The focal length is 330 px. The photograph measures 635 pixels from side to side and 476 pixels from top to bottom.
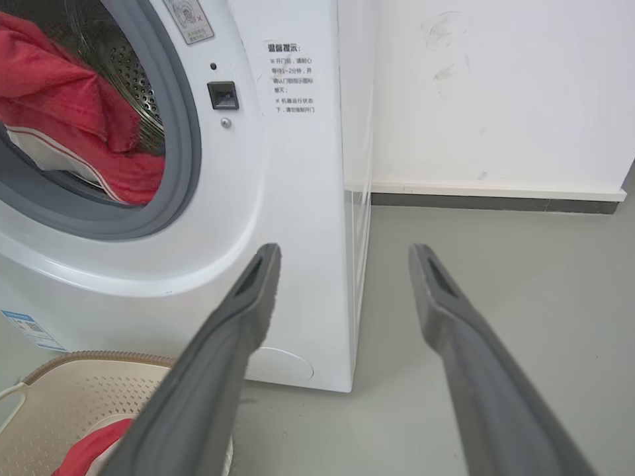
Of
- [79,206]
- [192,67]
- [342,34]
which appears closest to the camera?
[342,34]

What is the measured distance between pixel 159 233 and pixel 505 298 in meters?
0.661

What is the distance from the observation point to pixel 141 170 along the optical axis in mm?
384

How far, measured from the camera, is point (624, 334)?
0.560m

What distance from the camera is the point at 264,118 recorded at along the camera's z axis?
0.847 ft

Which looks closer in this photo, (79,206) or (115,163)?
(115,163)

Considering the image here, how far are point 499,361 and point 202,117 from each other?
297 mm

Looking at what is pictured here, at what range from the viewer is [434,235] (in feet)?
2.802

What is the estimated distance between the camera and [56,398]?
0.488 metres

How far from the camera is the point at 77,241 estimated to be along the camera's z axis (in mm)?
439

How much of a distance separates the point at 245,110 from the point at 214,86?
0.098 feet

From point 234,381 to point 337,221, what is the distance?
24.1 cm

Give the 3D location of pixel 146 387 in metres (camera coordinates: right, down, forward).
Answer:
(-0.261, 0.228, 0.509)

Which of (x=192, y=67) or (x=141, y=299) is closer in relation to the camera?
(x=192, y=67)

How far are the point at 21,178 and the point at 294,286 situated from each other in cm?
37.5

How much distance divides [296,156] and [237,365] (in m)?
0.220

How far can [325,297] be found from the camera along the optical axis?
1.263 ft

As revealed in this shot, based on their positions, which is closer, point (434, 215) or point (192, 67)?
point (192, 67)

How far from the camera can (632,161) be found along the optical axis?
734 millimetres

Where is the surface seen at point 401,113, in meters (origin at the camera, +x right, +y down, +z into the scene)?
(0.213, -0.318, 0.809)

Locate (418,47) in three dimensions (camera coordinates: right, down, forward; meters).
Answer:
(0.228, -0.432, 0.710)

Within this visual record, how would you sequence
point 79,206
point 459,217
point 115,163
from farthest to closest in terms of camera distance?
point 459,217 → point 79,206 → point 115,163

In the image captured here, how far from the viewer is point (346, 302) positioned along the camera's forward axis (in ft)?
1.269
